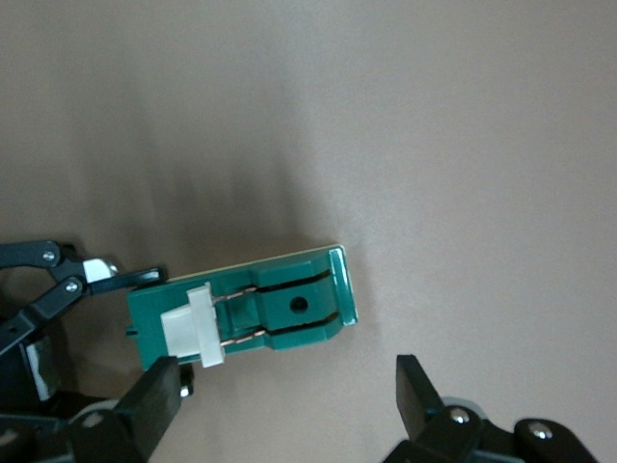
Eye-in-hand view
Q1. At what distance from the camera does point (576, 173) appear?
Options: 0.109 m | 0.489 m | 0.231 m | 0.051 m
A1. 0.231 m

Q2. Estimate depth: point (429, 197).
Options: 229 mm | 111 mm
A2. 229 mm

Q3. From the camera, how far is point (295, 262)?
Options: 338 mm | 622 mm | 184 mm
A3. 184 mm

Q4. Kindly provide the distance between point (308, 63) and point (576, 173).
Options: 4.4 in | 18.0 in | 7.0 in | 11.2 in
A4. 7.0 in

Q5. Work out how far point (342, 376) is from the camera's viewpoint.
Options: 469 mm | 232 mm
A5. 232 mm

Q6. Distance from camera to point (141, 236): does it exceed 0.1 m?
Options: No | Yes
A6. Yes

